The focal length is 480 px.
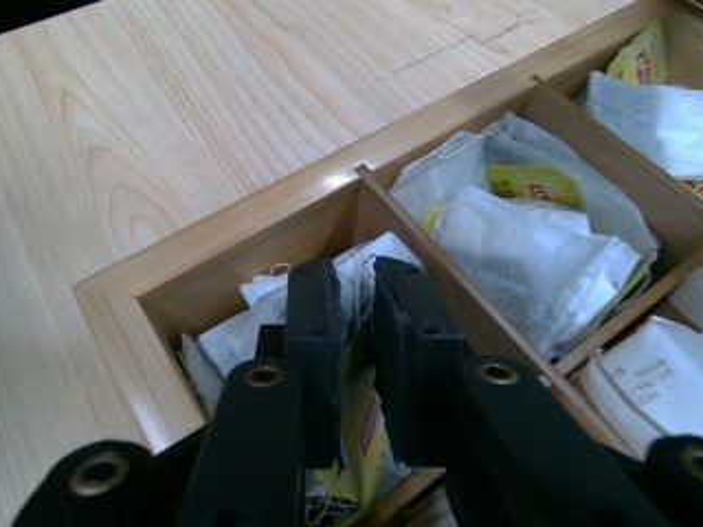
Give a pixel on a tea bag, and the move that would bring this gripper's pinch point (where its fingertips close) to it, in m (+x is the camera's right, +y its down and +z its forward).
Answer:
(356, 411), offset (0.001, 0.022, -0.022)

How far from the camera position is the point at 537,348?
11.7 cm

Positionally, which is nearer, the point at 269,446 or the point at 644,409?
the point at 269,446

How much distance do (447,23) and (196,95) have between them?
0.511ft

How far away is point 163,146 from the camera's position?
0.750ft

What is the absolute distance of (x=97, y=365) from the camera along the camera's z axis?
0.172m

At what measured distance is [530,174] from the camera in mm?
149

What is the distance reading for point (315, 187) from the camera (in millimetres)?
128

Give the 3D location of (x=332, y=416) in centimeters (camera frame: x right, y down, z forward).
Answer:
(-0.3, 2.4, 7.4)

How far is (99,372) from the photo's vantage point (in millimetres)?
171

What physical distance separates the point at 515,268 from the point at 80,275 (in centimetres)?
16.8

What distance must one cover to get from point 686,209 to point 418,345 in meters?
0.107

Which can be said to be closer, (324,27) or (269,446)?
(269,446)

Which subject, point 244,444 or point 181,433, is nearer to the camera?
point 244,444

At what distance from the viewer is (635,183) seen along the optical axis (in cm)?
14.3

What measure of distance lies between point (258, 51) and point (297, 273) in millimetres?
216

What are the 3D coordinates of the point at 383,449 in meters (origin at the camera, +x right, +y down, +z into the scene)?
(0.006, 0.035, 0.089)

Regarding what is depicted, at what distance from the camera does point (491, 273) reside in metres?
0.136

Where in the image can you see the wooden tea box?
[121, 301]
